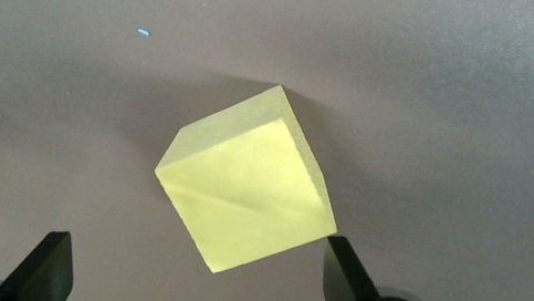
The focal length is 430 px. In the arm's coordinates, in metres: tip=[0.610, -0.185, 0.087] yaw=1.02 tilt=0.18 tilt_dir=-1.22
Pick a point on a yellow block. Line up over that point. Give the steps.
Yellow block: at (240, 174)
Going straight down, the gripper lands at: (211, 213)
Gap right in the picture ≈ 0.014 m
Gap up in the picture ≈ 0.020 m
Picture right, in the arm's axes = (cos(yaw), sin(yaw)) = (cos(1.02), sin(1.02)) = (0.523, 0.852)
Picture up, in the arm's axes = (-sin(yaw), cos(yaw)) = (-0.852, 0.523)
Move = gap right * picture right + gap up * picture up = 0.014 * (0.523, 0.852) + 0.020 * (-0.852, 0.523) = (-0.010, 0.022) m
Goal = tip + move = (0.610, -0.185) + (-0.010, 0.022) = (0.600, -0.163) m
Distance to move = sqrt((-0.010)^2 + 0.022^2) = 0.024 m
Lined up before the move (within 0.02 m)? 0.024 >= 0.02, so no
